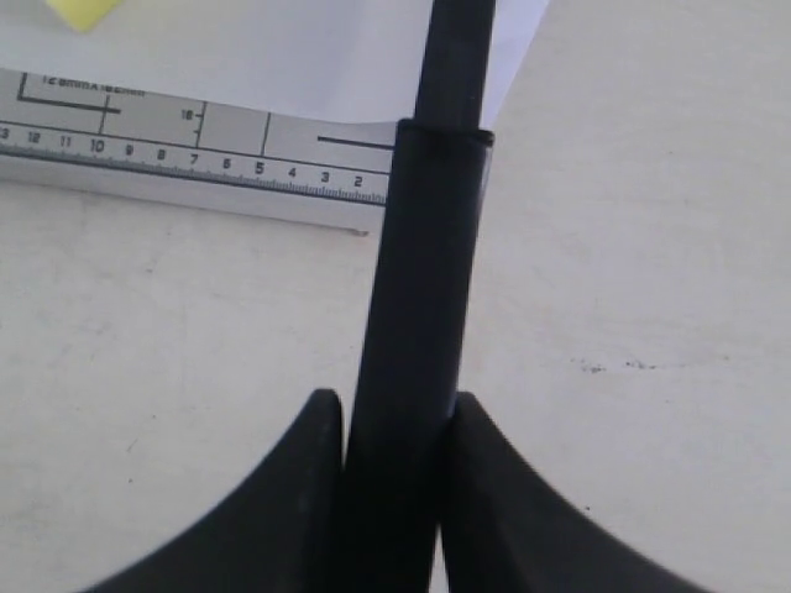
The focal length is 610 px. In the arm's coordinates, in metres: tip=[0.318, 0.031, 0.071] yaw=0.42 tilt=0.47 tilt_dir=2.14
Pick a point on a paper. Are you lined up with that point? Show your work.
Paper: pixel (339, 61)
Going straight down, the gripper lands at: (389, 436)
Offset right in the image ≈ -0.020 m
Offset up in the image ≈ 0.103 m
Image right, in the arm's axes = (cos(yaw), sin(yaw)) = (cos(0.42), sin(0.42)) = (0.913, 0.408)
Image up, in the arm's axes = (-sin(yaw), cos(yaw)) = (-0.408, 0.913)
Move = offset right × image right + offset up × image up = -0.020 × (0.913, 0.408) + 0.103 × (-0.408, 0.913) = (-0.060, 0.086) m
New position = tip + move = (0.318, 0.031) + (-0.060, 0.086) = (0.258, 0.117) m
Distance to move = √((-0.060)² + 0.086²) = 0.105 m
Lined up (within 0.02 m)? 0.105 ≥ 0.02, so no
